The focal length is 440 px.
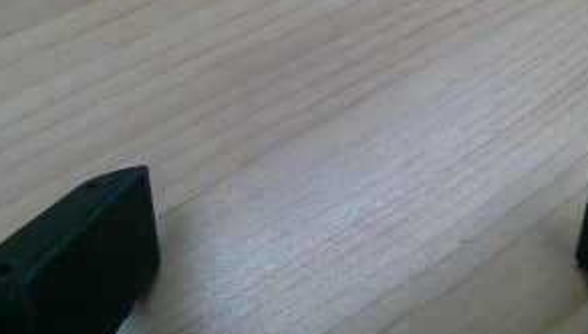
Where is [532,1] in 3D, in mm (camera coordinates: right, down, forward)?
(67, -47, 117)

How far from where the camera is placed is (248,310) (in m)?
0.09

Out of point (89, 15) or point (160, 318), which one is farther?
point (89, 15)

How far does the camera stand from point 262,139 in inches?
3.97

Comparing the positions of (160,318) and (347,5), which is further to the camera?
(347,5)

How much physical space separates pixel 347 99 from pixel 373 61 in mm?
14

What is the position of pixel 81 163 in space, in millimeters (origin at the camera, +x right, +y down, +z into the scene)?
(-48, -1, 101)

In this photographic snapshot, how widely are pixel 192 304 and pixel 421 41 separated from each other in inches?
3.30

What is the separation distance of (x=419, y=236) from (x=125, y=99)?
7.5 centimetres

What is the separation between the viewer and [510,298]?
0.08 m

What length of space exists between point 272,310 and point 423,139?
0.164ft

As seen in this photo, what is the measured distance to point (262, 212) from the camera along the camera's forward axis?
3.67 inches

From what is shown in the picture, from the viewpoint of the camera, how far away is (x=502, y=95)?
10.3 cm

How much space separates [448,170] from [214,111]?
5.6 centimetres

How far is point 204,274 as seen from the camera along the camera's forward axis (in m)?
0.09

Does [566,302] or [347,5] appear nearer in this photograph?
[566,302]

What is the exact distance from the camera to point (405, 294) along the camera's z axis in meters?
0.08

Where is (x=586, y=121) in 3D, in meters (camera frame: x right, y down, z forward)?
(0.070, -0.011, 0.099)

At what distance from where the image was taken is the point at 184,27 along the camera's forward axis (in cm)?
11.6

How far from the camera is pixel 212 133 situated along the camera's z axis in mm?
102
